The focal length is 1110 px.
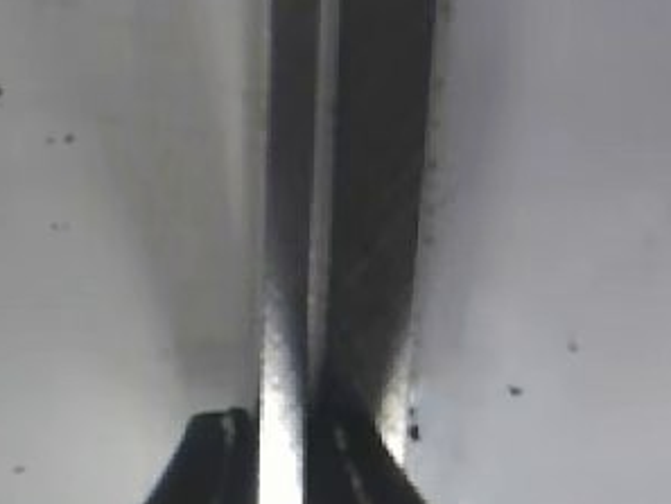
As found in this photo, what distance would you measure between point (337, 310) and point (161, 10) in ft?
0.128

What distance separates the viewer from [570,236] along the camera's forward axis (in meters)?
0.127

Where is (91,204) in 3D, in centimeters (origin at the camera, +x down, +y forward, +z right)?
(-0.5, 12.3, -2.7)

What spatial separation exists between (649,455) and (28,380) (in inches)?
2.95

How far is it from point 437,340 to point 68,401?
0.044 metres

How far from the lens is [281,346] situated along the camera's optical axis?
12.8 cm

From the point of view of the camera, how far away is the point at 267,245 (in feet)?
0.409

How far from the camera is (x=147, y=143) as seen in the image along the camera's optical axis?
120 millimetres

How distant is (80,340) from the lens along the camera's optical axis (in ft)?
0.422

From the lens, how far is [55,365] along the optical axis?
12.9 cm

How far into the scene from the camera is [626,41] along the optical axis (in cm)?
11.9

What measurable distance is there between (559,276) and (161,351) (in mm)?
47

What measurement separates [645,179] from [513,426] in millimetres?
33

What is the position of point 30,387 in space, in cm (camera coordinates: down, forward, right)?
(1.6, 13.0, -3.6)

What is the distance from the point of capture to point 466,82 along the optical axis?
0.391ft

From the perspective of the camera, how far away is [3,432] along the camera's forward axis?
132mm

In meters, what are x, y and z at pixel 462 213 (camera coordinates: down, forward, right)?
(-0.004, 0.125, 0.014)

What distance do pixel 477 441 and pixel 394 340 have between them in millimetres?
18
